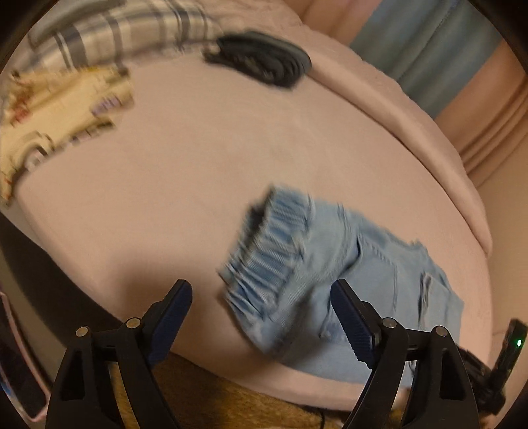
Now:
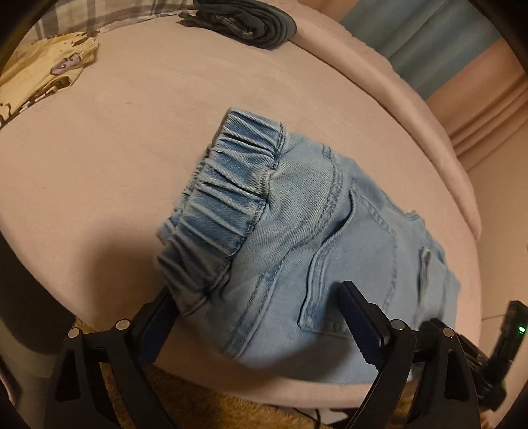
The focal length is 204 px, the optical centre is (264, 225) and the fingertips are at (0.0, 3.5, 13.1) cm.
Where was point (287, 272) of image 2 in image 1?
[314, 301]
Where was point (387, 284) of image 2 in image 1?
[389, 307]
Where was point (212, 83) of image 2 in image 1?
[242, 135]
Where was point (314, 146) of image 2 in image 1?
[331, 208]
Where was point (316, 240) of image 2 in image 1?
[333, 278]
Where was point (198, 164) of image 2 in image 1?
[244, 219]
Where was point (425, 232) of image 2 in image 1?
[427, 259]
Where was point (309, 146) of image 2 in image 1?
[328, 210]
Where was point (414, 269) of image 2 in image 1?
[415, 293]
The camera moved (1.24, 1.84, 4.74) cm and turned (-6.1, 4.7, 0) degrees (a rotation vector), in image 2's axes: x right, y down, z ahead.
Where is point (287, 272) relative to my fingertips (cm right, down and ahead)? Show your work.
Same point in image 1: (314, 301)
Lens distortion: small
Corrected for the turn = (314, 301) rotated by (6.1, -4.7, 0) degrees = (295, 276)
Disparity in x = 295 - 287 = 8 px, too small to triangulate
Estimated depth: about 10.2 cm
Right of the camera = (x - centre x) * depth / focal length = (287 - 264) * 10.2 / 204 = 1.1 cm
Down from the camera = (y - centre y) * depth / focal length = (272 - 225) * 10.2 / 204 = 2.4 cm
Offset = (right, down, depth) - fingertips = (1.1, 2.4, 10.2) - (0.0, 3.5, 13.1) = (1.1, -1.1, -2.9) cm
Between the fingers? maybe
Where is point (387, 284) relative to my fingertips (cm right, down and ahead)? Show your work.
Same point in image 1: (389, 307)
Lens distortion: too large to triangulate
Estimated depth: about 14.6 cm
Right of the camera: about 10.5 cm
Down from the camera: about 5.1 cm
Offset = (right, down, depth) - fingertips = (10.5, 5.1, 14.6) - (0.0, 3.5, 13.1) = (10.5, 1.6, 1.5) cm
Between the fingers? no
